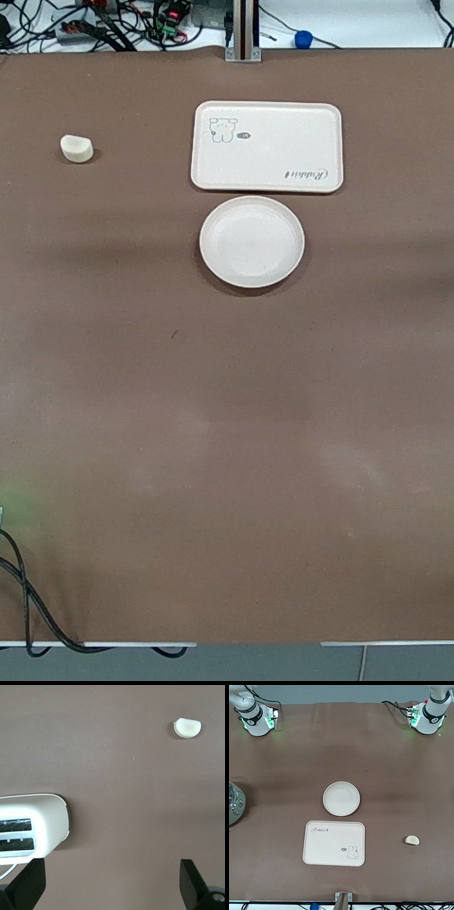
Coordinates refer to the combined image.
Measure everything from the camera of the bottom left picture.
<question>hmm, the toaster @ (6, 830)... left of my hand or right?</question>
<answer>Left</answer>
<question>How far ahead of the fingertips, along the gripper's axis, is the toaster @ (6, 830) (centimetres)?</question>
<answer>35.3 centimetres</answer>
